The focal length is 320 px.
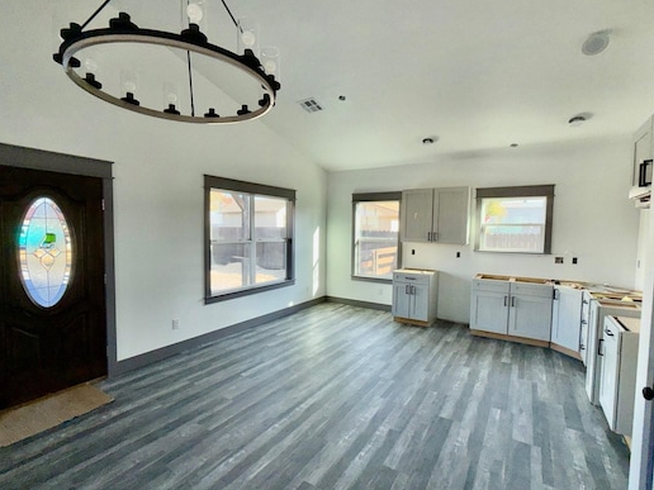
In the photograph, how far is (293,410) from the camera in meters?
2.79

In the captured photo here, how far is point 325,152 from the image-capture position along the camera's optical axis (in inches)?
221

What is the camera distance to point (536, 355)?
13.7ft

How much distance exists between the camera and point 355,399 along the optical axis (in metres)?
3.00

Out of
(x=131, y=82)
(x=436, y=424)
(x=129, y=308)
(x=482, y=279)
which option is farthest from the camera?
(x=482, y=279)

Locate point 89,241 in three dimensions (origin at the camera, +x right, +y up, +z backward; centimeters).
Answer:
(-231, 4, -309)

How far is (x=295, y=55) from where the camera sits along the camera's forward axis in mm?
3320

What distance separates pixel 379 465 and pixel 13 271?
3257mm

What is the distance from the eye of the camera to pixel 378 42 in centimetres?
302

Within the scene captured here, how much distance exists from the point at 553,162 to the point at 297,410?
15.5ft

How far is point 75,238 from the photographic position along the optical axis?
9.84ft

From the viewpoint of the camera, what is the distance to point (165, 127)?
3640 mm

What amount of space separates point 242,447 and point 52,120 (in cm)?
318

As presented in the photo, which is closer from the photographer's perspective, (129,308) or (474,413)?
(474,413)

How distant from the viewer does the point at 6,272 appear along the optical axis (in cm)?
260

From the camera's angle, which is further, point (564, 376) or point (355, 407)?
point (564, 376)

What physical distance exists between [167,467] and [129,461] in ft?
0.93

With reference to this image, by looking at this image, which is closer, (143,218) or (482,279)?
(143,218)

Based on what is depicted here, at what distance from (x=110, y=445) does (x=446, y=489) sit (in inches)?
90.7

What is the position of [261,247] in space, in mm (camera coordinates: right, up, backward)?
(-1060, -44, -5202)

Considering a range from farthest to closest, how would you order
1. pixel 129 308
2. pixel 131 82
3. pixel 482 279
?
pixel 482 279 → pixel 129 308 → pixel 131 82

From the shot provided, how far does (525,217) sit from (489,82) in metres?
2.43

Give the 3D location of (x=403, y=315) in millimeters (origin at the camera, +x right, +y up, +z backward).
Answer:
(1254, -1171, -5357)
